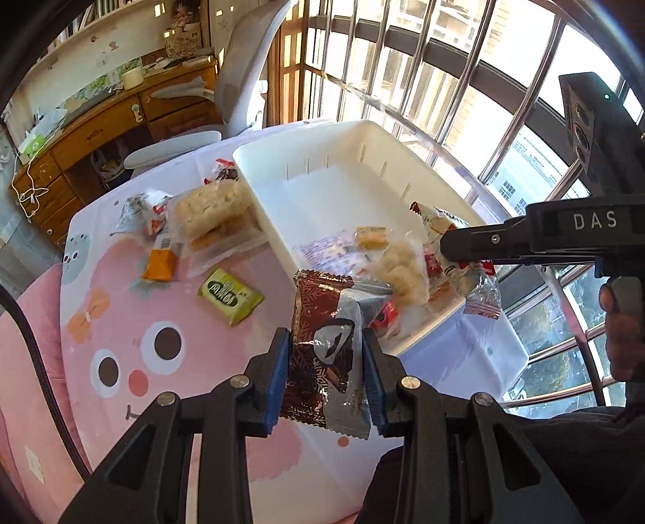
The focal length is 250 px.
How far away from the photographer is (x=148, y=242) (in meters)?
0.317

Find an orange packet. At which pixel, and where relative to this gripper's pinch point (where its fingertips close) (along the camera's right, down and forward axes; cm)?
[159, 264], offset (-21.5, -4.7, 15.2)

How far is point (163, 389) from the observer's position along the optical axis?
0.227 meters

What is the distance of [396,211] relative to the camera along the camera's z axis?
375mm

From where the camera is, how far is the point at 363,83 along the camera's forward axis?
1.618 feet

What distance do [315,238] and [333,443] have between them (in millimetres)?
260

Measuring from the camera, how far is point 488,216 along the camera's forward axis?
1.240ft

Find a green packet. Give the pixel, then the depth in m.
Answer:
(229, 296), 0.273 m

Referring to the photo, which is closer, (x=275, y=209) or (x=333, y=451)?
(x=333, y=451)

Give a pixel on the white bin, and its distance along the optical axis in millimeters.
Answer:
(384,156), 377 millimeters

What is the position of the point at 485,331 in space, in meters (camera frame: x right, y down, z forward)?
(0.236, 0.082, 0.292)

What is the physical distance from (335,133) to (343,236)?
0.622 ft

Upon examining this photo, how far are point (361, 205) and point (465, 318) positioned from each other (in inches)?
9.07

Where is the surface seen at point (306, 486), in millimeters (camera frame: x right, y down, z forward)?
(-16, 230, 194)

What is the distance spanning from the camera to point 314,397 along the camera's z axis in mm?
106

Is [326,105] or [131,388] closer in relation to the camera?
[131,388]

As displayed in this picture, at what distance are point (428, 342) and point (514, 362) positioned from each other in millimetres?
164

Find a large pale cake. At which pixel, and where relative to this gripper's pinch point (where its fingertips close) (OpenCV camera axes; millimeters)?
(212, 210), offset (-128, -110, 136)

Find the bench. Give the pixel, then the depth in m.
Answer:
(120, 306), 0.267 m

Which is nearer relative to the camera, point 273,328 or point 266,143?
point 273,328

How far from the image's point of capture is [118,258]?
300 millimetres

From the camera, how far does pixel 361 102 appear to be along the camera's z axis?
1.751 ft
